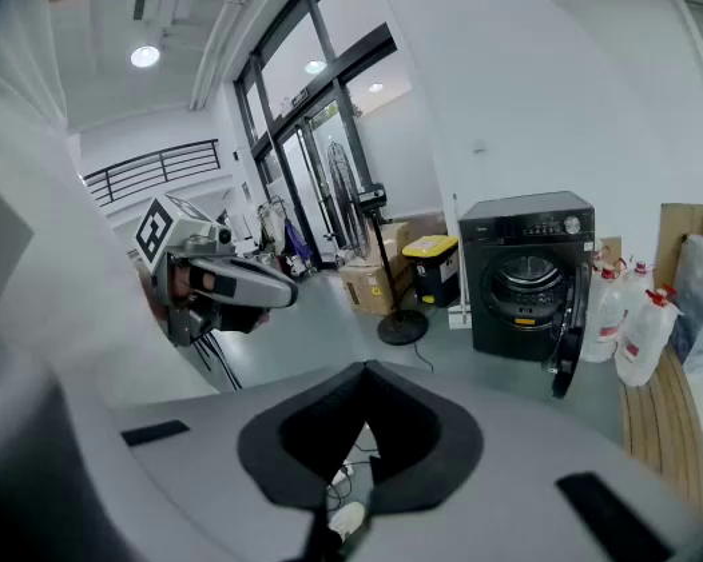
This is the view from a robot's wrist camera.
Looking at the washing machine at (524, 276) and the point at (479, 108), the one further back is the point at (479, 108).
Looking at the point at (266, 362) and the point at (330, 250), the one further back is the point at (330, 250).
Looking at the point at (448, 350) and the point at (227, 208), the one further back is the point at (227, 208).
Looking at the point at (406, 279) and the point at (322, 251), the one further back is the point at (322, 251).
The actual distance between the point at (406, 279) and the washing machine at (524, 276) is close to 122 cm.
